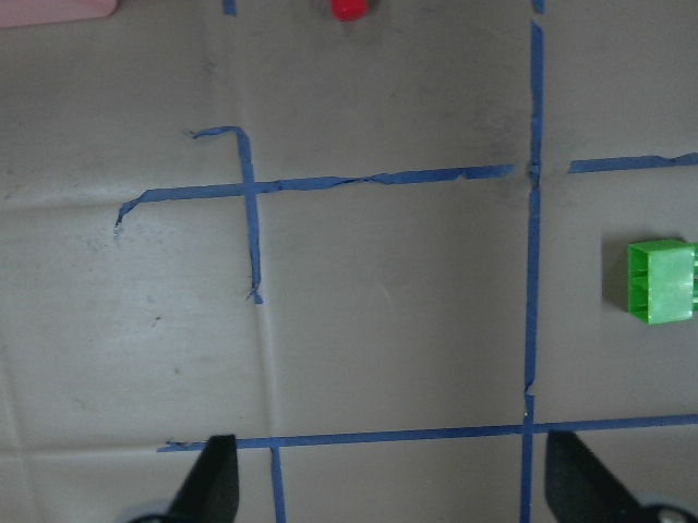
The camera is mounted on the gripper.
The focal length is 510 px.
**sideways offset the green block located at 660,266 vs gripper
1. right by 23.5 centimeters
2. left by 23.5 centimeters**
1

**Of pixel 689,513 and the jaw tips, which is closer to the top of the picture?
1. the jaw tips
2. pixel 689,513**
1

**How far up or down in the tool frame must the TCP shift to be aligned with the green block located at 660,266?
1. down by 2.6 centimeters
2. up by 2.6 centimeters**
2

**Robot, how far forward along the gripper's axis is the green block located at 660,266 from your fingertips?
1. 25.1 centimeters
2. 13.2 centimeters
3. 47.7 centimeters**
1

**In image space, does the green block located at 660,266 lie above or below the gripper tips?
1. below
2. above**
2

